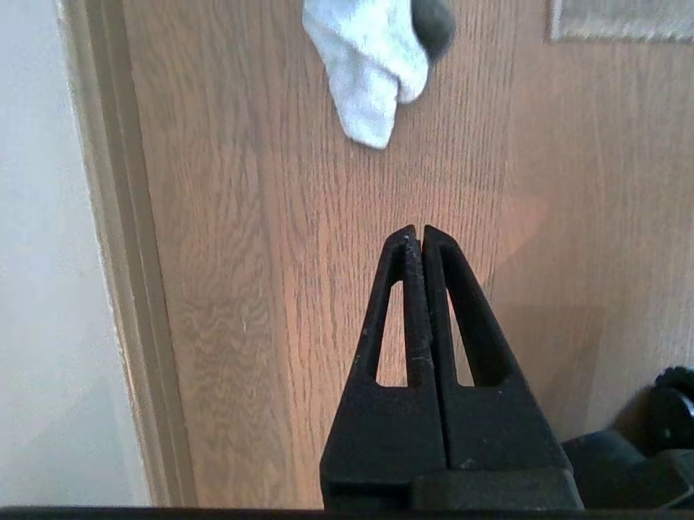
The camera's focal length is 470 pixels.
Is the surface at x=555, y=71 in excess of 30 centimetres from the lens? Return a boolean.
true

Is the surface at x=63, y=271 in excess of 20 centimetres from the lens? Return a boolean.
true

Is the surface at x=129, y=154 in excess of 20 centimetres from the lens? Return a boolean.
true

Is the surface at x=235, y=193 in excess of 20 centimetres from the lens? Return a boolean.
true

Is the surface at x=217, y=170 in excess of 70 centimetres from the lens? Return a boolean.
false

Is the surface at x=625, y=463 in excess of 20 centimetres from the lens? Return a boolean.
true

